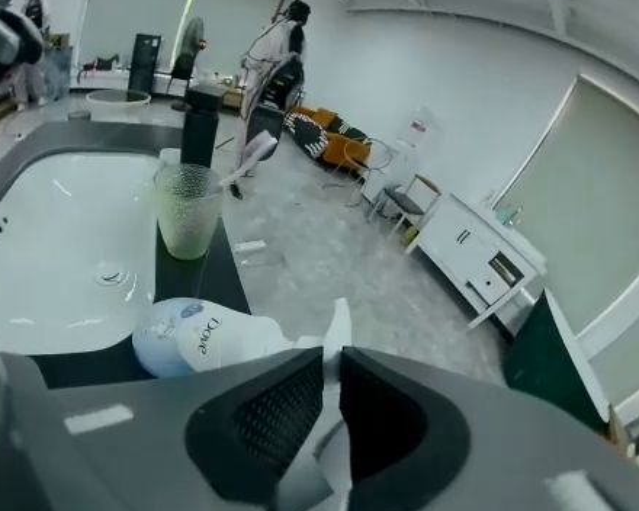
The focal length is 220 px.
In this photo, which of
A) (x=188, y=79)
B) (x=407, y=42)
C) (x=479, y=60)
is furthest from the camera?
(x=188, y=79)

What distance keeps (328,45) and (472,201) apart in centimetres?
403.7

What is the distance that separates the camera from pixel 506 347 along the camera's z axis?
5.252 ft

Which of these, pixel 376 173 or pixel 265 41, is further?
pixel 376 173

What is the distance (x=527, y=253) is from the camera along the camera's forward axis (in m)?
1.241

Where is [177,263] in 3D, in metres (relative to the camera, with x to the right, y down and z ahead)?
(-0.176, 0.012, 0.251)

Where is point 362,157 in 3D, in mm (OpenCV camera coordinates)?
(607, -1407, 2936)

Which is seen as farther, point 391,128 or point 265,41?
point 391,128

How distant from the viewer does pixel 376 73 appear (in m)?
2.576

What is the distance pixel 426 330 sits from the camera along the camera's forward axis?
4.633 ft

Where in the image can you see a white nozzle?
(336,330)

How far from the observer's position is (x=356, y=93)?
293.3 centimetres

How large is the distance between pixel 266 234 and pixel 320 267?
435 mm

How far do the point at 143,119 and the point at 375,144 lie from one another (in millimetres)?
3150

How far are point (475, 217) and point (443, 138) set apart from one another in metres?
1.151

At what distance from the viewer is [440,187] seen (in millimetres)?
2175

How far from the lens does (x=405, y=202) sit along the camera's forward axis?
1.950 m

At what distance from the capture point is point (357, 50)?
2776mm
